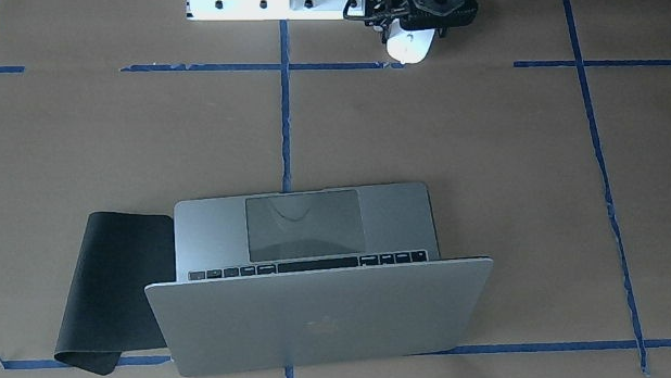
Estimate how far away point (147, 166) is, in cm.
92.5
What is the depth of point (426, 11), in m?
0.816
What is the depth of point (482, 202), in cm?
92.6
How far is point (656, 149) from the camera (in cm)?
97.0
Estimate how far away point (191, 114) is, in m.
0.962
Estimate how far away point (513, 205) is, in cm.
92.4
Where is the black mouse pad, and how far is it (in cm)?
(109, 313), 83.9 cm
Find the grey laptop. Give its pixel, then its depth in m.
(266, 284), 0.651 m
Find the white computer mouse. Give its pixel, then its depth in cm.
(410, 47), 99.5 cm
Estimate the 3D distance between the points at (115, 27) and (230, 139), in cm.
24.0
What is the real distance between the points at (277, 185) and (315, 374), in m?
0.244
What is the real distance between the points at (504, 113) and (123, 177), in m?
0.492
